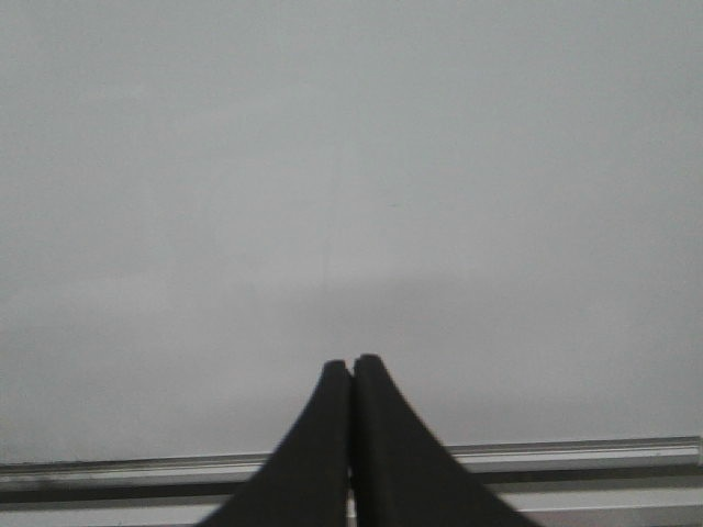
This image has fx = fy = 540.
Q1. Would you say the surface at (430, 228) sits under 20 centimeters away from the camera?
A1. nope

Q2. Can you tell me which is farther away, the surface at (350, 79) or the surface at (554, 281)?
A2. the surface at (554, 281)

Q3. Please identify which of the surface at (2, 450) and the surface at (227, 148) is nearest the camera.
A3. the surface at (227, 148)

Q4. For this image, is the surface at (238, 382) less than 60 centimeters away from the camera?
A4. yep

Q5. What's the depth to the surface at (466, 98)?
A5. 21.4 centimeters

